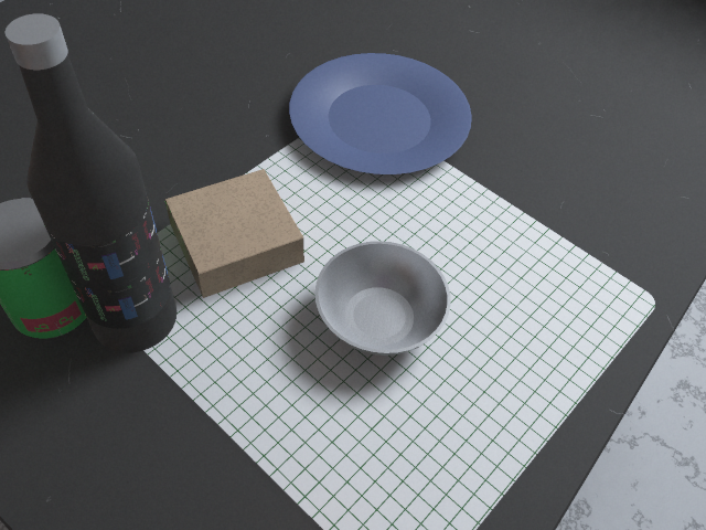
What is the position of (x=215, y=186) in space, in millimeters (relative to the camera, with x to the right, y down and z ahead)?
(-135, -78, 685)

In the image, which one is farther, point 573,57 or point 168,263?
point 573,57

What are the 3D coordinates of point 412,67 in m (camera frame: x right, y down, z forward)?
(0.072, -0.240, 0.854)

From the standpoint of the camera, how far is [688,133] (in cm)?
83.0

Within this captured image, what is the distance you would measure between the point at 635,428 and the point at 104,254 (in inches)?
53.54

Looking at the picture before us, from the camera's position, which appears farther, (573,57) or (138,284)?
(573,57)

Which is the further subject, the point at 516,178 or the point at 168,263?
the point at 516,178

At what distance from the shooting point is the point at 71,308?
1.964ft

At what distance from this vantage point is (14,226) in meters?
0.550

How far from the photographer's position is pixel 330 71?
842 millimetres

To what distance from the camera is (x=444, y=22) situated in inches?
37.04

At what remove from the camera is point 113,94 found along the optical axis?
0.819 m

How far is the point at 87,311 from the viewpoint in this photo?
1.882ft

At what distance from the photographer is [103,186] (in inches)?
18.23

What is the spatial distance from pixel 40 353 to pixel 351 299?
28.1cm

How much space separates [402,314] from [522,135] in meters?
0.297

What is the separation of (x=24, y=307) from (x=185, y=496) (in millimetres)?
205
